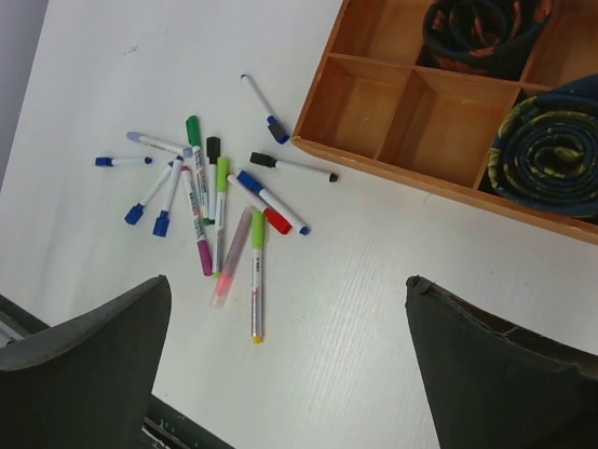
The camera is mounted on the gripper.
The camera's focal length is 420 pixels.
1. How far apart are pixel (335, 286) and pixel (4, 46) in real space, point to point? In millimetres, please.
About 744 mm, straight-line.
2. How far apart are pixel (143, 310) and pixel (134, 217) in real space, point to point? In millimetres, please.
About 459 mm, straight-line.
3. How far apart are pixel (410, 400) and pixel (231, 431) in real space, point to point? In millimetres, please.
About 201 mm, straight-line.
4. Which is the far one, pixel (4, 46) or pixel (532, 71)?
Pixel (4, 46), I'd say.
